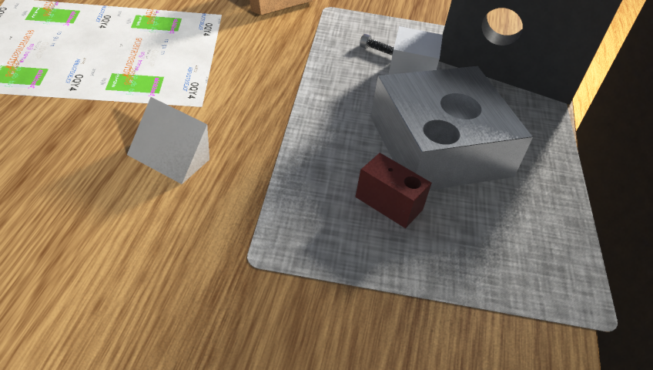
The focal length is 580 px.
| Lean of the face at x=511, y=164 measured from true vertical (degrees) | 0 deg |
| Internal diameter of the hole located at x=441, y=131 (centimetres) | 3.9 cm |
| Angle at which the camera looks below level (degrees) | 46 deg |
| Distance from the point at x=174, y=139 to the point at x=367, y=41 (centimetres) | 32.5 cm |
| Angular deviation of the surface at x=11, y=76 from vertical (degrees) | 90 deg |
